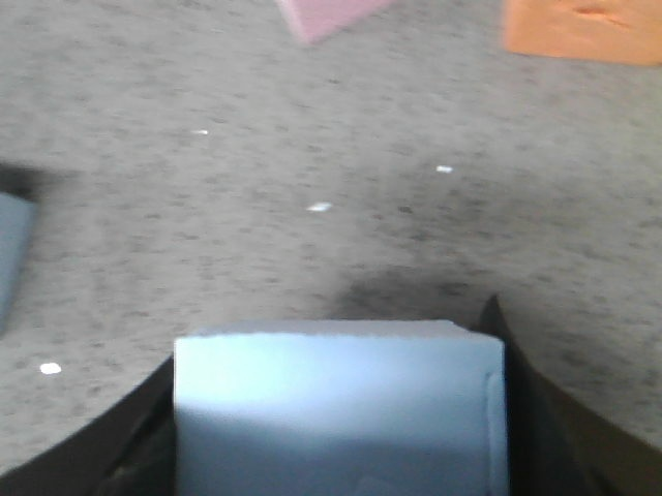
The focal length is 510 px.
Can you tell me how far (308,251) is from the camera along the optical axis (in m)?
0.200

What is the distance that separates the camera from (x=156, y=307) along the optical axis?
202mm

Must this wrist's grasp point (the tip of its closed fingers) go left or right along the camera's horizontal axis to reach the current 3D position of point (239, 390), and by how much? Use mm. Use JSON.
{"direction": "left", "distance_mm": 19}

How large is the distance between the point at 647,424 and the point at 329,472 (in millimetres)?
144

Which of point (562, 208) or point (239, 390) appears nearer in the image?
point (239, 390)

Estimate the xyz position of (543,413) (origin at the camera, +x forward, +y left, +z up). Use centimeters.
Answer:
(8.0, -3.4, -2.8)

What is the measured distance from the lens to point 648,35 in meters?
0.181

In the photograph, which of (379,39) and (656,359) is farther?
(379,39)

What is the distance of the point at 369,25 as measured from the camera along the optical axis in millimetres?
214

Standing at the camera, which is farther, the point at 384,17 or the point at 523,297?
the point at 384,17

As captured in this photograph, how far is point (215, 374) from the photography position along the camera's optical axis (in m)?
0.092

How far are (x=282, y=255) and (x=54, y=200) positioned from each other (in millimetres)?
100

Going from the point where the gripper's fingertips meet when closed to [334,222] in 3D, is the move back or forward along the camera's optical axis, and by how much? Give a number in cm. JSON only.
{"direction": "forward", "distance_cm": 8.5}

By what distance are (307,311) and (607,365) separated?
10.9 cm

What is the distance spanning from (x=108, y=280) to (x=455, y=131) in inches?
5.96

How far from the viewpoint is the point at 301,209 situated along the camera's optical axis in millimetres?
204

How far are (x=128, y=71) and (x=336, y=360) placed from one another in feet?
0.600

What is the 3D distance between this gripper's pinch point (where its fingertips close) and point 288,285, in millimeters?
85

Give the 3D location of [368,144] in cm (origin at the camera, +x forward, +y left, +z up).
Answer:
(20.6, -1.7, 3.7)

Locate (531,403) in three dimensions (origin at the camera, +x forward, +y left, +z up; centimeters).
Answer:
(8.4, -3.3, -2.7)

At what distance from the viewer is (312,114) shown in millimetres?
210

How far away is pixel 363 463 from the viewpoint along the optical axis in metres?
0.089

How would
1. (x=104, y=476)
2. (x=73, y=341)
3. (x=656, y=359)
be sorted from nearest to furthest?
(x=104, y=476) → (x=656, y=359) → (x=73, y=341)

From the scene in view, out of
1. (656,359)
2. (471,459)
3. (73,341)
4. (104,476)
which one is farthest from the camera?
(73,341)

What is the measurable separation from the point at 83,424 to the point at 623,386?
200 millimetres

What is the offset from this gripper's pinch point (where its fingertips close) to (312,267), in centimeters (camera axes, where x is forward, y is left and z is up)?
(8.2, 0.9, 2.0)

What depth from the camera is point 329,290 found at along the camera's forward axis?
197 millimetres
